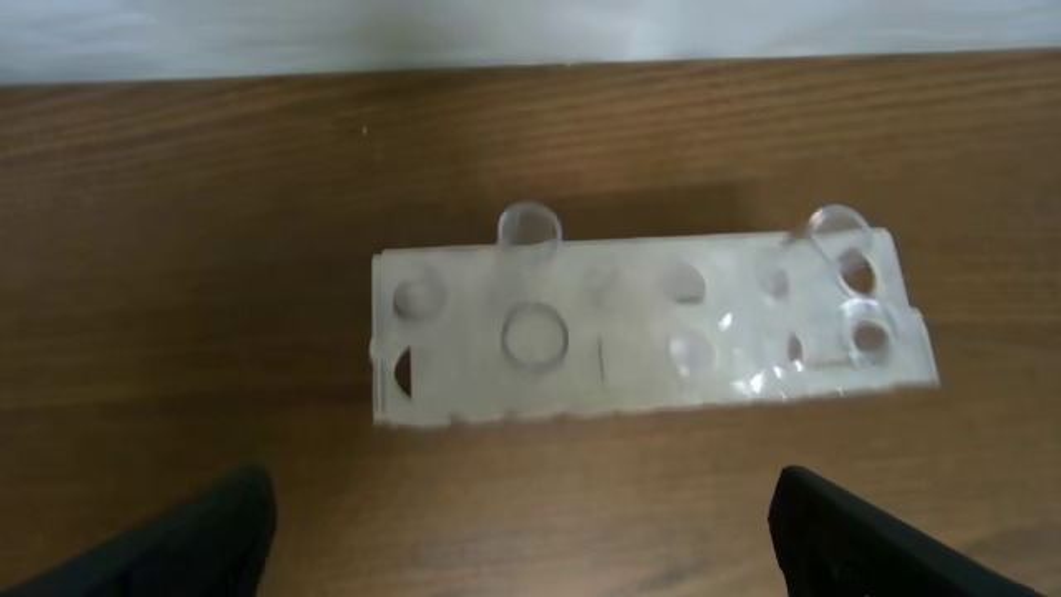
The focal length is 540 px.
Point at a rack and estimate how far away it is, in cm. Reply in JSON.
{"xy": [645, 359], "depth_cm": 17.4}
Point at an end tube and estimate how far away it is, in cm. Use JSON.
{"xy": [838, 232], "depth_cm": 18.9}
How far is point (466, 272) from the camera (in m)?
0.177
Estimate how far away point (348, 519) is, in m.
0.240
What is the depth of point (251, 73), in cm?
29.0
